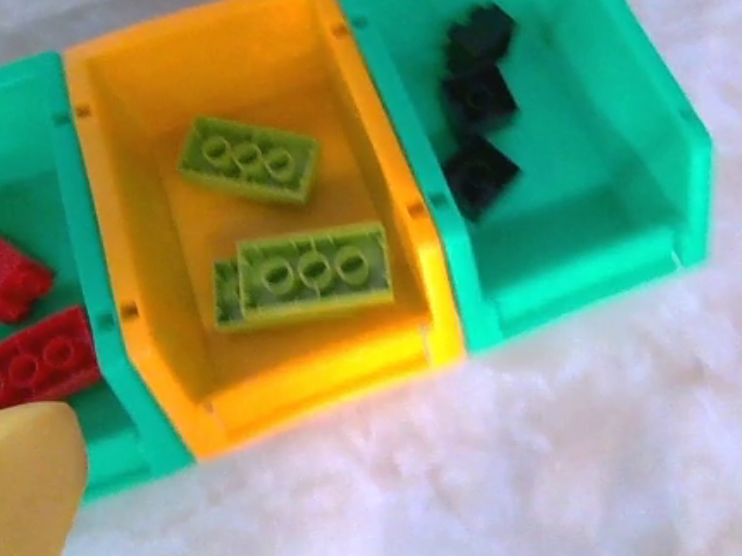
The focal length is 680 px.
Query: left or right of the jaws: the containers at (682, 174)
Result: For the containers at (682, 174), it's right.
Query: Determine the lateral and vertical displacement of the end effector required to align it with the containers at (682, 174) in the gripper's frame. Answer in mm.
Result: You'd move 115 mm right and 48 mm down.
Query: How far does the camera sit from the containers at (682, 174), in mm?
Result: About 293 mm from the camera.
